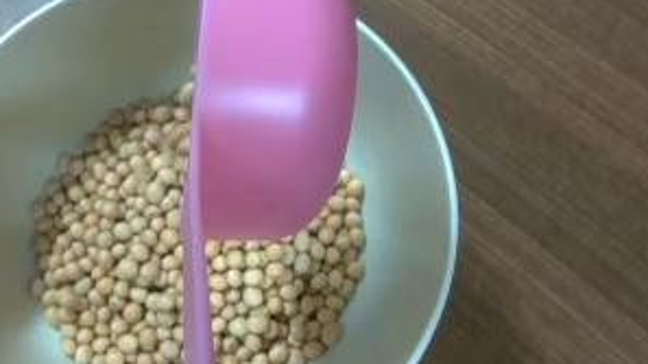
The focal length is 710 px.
Question: Checking: how far is the scoop at (271, 68) from my camera right now? In cm, please. Roughly is fine. Reply in plain English.
Answer: The scoop at (271, 68) lies at roughly 13 centimeters from the camera.

Question: What depth would a depth sensor at the camera report for the surface at (55, 260)? In cm, please. Roughly is fine. Reply in plain English.
Answer: In camera coordinates, the surface at (55, 260) has a depth of 25 centimeters.

Question: Straight-line distance, the scoop at (271, 68) to the surface at (337, 267)? In cm, please. Roughly is fine. Reply in plain English.
Answer: The scoop at (271, 68) and the surface at (337, 267) sit about 14 centimeters from each other.

Question: Which is the more distant of the surface at (337, 267) and the surface at (265, 162)? Reply in plain English.
Answer: Comparing the surface at (265, 162) and the surface at (337, 267), the more distant object is the surface at (337, 267).

Question: I'd like the distance from the camera to the surface at (278, 293). In cm, please. Roughly is fine. Reply in plain English.
Answer: The surface at (278, 293) sits 25 centimeters from the camera.

Question: Which is farther from the spot the photo was taken from, the surface at (500, 55) or the surface at (1, 253)? Reply in plain English.
Answer: Between the surface at (500, 55) and the surface at (1, 253), the object deeper in the scene is the surface at (500, 55).

Question: Is the surface at (402, 22) less than 10 centimeters out from the lens?
Answer: Nope

